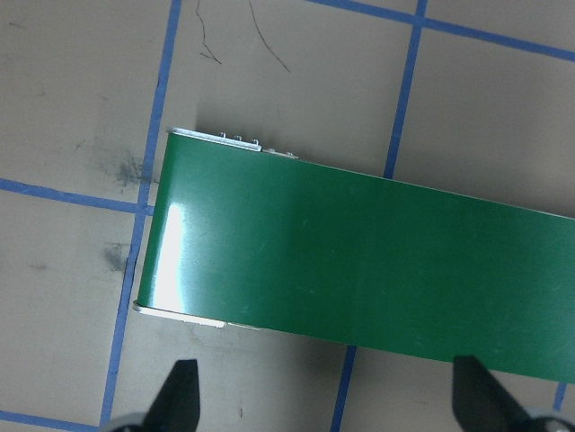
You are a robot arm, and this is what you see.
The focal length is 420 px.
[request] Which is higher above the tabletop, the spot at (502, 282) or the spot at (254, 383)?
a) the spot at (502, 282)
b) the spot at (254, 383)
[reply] a
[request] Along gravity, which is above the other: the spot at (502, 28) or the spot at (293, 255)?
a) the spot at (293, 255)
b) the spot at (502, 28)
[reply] a
